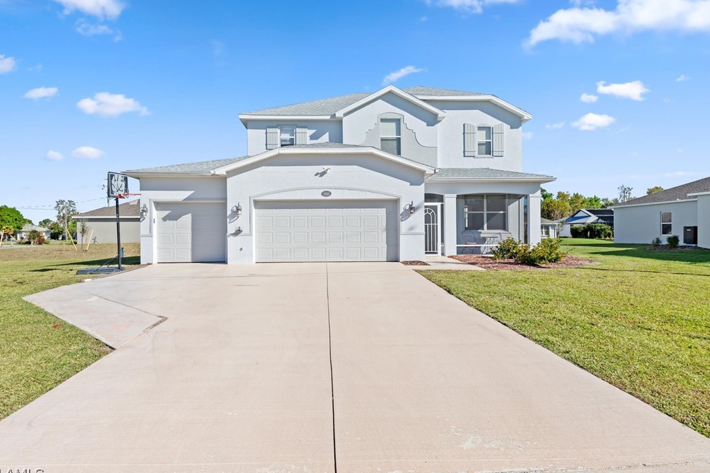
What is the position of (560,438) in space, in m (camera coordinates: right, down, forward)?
(1.65, 1.63, 3.37)

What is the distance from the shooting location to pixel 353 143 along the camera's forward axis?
62.3 feet

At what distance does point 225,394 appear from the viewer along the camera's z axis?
4179 mm

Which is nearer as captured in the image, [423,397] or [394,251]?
[423,397]

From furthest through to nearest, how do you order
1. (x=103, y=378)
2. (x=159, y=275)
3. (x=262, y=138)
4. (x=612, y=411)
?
(x=262, y=138) → (x=159, y=275) → (x=103, y=378) → (x=612, y=411)

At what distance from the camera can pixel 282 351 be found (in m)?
5.50

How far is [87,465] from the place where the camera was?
9.79 feet

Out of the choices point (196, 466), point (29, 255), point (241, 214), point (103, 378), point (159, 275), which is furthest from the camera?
point (29, 255)

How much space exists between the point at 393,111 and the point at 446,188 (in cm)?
458

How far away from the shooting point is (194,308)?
8.06 meters

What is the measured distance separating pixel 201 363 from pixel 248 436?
196cm

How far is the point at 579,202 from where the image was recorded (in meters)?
68.3

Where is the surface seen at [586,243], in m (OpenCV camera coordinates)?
(17.58, 0.50, 31.71)

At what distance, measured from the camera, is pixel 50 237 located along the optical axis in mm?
60750

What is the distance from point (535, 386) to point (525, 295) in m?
4.95

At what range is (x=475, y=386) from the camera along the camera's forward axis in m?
4.39

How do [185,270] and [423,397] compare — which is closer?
[423,397]

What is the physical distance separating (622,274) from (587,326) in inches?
271

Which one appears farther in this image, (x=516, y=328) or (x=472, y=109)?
(x=472, y=109)

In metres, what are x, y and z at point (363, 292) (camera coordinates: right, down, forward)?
(0.18, 1.30, 9.52)

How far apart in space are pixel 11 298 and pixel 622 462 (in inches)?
456

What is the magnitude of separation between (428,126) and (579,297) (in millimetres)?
12322

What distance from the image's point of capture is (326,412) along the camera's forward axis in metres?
3.79
